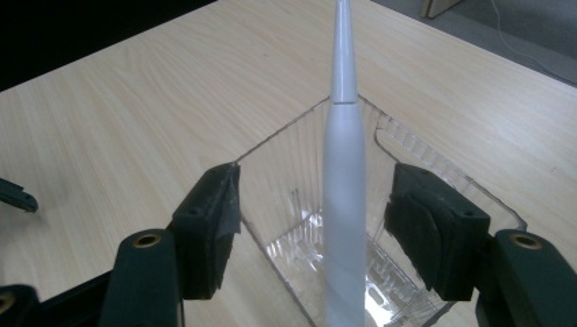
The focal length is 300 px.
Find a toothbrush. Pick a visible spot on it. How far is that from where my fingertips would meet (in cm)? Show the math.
Where the fingertips would meet: pixel (311, 180), depth ~ 11.2 cm
Toothbrush: pixel (343, 156), depth ~ 15.2 cm
Ahead = object depth - fingertip depth = 15.2 - 11.2 = 4.0 cm
Right of the fingertips ~ 2.0 cm
Down from the fingertips ~ -1.0 cm
Total distance = sqrt(ahead**2 + right**2 + down**2) = sqrt(4.0**2 + 2.0**2 + (-1.0)**2) = 4.6 cm
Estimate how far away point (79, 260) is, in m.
0.244
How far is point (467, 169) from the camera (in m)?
0.265
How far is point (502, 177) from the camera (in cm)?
25.7
